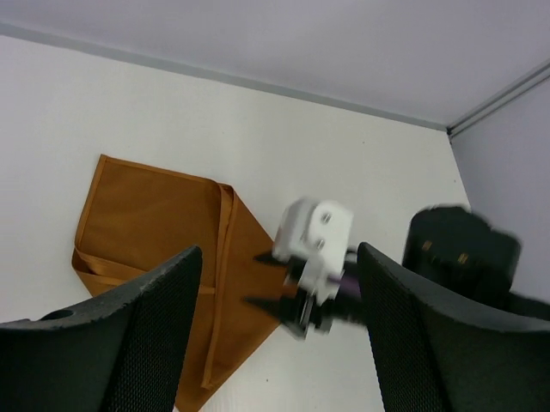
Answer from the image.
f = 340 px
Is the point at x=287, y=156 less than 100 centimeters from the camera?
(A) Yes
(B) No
(A)
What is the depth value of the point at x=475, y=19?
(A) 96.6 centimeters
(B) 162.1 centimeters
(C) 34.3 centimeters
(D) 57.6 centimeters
(D)
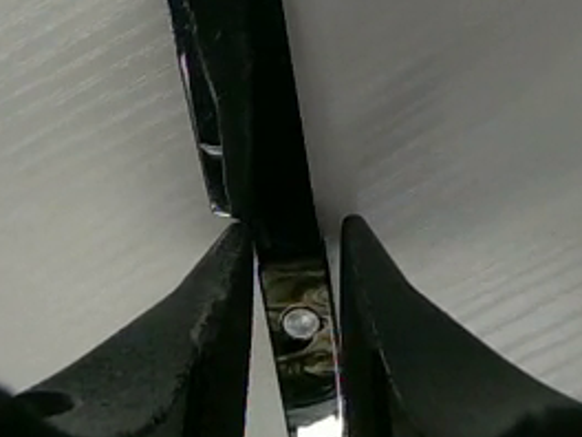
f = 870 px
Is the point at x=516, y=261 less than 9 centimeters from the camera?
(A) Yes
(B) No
(B)
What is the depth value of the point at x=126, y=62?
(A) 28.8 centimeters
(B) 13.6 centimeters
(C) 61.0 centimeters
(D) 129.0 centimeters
(B)
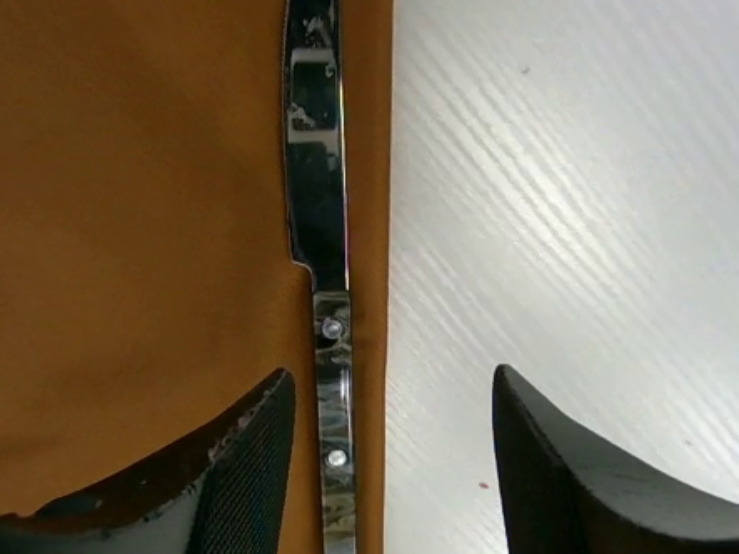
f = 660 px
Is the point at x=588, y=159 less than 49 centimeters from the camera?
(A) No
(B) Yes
(B)
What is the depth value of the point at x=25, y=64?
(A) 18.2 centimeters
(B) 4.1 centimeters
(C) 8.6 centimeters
(A)
